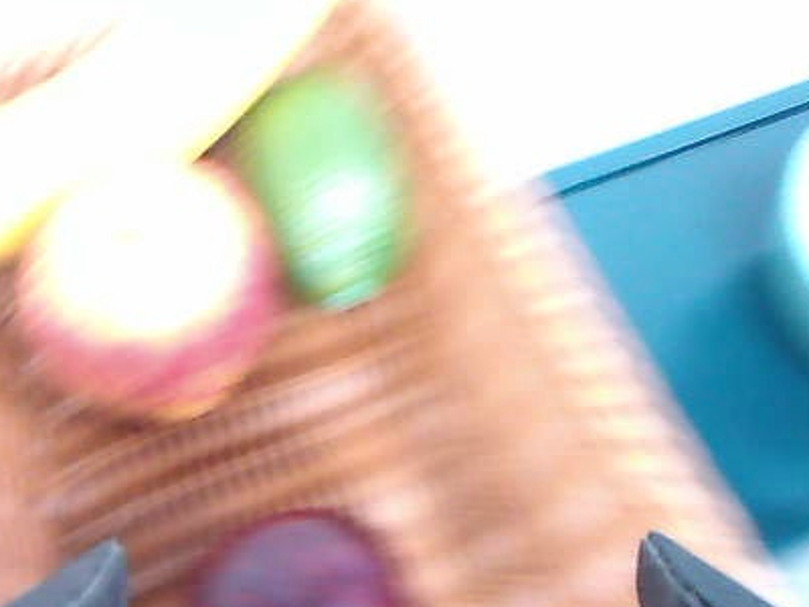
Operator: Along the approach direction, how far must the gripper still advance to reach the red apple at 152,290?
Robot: approximately 13.2 cm
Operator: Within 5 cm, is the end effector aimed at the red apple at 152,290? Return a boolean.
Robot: false
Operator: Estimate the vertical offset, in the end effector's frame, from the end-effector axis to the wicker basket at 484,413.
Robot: down by 5.3 cm
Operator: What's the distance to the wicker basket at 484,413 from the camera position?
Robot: approximately 29.4 cm
